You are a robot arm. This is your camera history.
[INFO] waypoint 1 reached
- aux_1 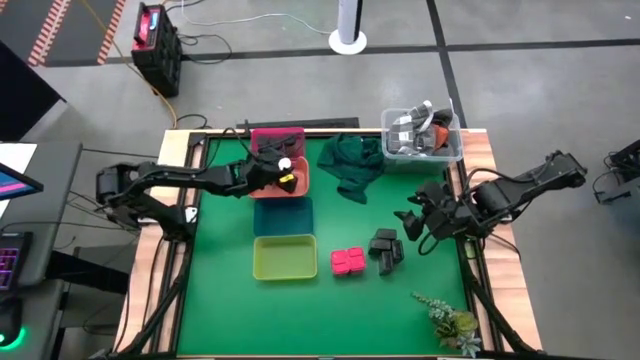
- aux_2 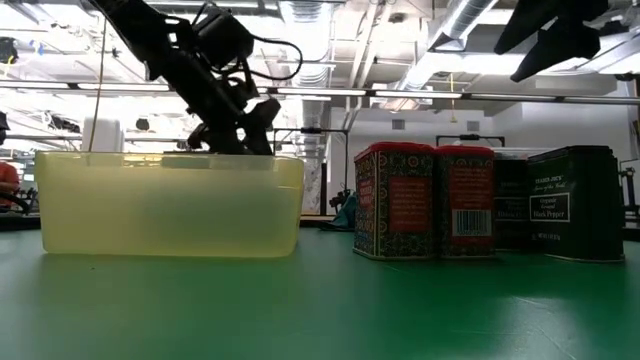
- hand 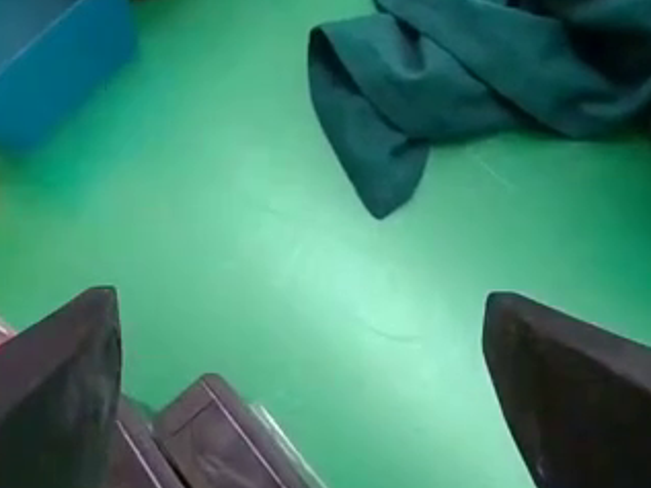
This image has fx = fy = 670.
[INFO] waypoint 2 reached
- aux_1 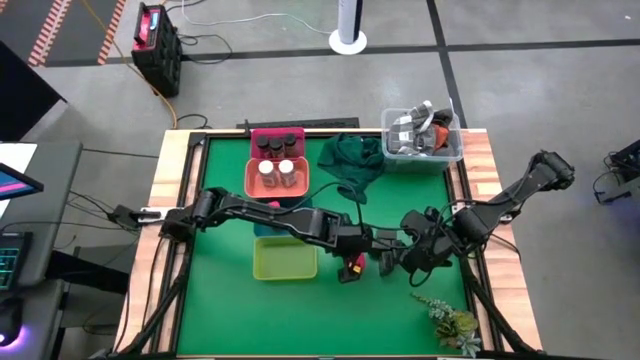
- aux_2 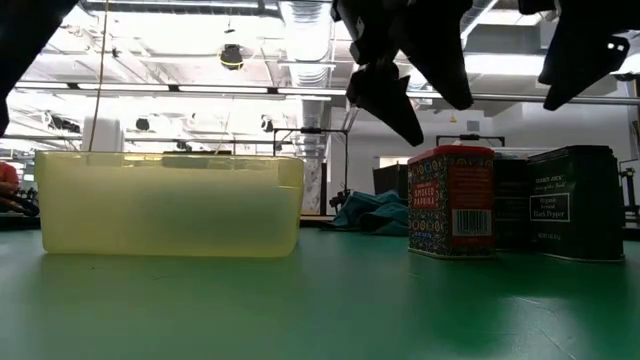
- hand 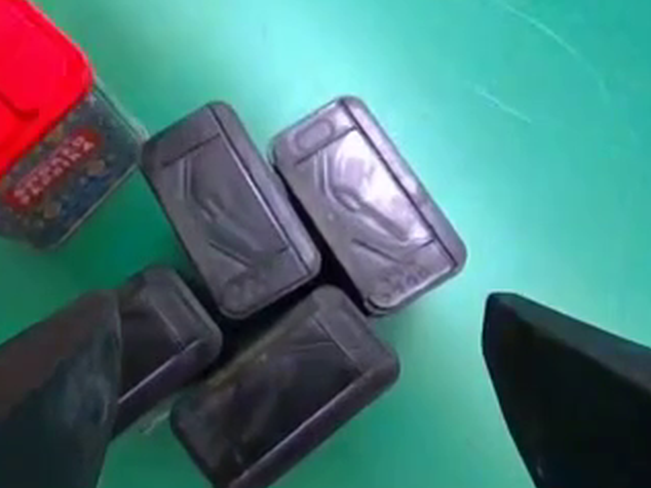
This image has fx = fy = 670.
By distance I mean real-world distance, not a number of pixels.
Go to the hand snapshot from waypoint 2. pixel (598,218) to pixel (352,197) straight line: 12.7 cm.
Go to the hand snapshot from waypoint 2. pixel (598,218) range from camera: 26.7 cm.
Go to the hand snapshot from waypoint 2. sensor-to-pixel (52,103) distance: 18.6 cm.
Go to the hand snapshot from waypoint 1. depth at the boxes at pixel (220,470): 22.8 cm.
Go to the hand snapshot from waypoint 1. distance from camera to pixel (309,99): 37.7 cm.
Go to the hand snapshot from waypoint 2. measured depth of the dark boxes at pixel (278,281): 17.8 cm.
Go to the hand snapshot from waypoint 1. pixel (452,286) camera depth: 33.1 cm.
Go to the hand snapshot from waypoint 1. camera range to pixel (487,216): 34.3 cm.
